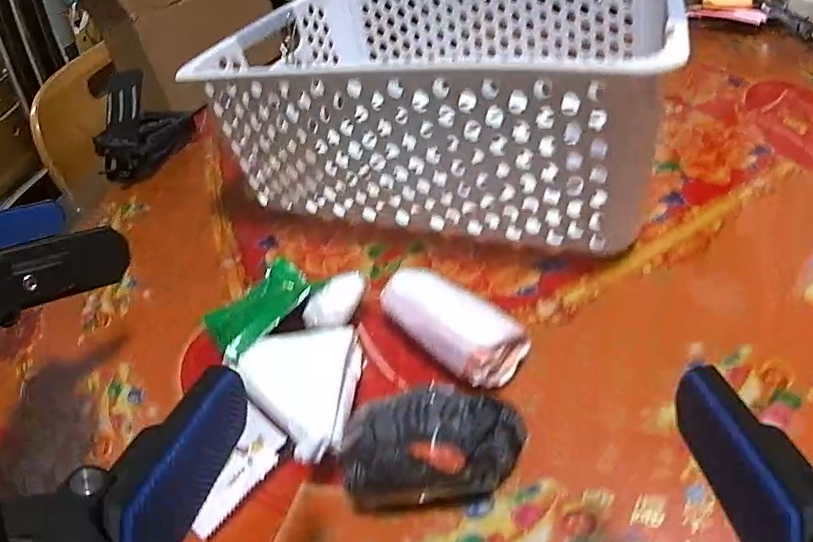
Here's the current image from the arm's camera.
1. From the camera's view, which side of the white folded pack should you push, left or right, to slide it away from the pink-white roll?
right
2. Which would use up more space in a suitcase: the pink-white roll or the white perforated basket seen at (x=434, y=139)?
the white perforated basket
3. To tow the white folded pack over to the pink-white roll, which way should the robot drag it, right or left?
right
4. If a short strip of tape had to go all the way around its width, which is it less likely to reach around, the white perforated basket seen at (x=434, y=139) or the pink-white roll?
the white perforated basket
